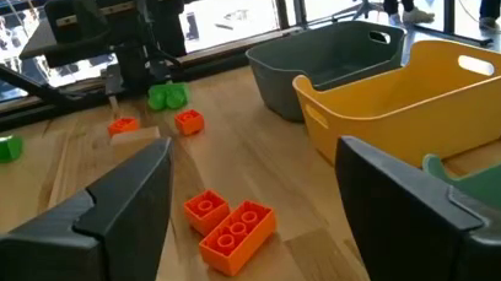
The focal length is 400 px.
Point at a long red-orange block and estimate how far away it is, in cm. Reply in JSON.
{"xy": [244, 230], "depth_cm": 32.6}
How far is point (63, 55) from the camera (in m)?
0.565
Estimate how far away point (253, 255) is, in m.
0.327
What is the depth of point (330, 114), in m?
0.367
